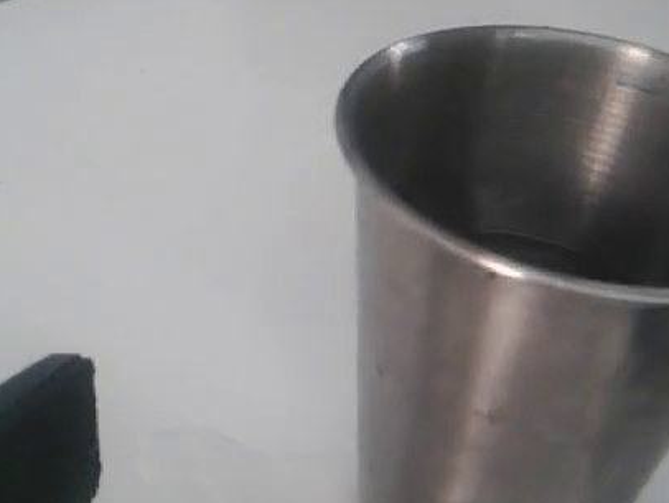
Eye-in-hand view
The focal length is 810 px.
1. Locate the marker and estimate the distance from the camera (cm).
This image doesn't seem to have a marker in it.
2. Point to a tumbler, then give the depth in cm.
<572, 322>, 11 cm
